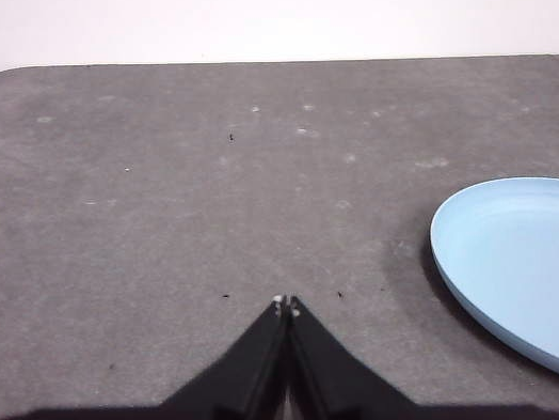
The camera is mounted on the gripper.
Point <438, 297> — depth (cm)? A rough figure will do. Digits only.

31

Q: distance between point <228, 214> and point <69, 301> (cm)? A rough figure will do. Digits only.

14

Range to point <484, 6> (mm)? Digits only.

750

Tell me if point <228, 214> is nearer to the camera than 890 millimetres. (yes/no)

Yes.

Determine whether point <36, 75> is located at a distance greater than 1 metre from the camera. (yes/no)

No.

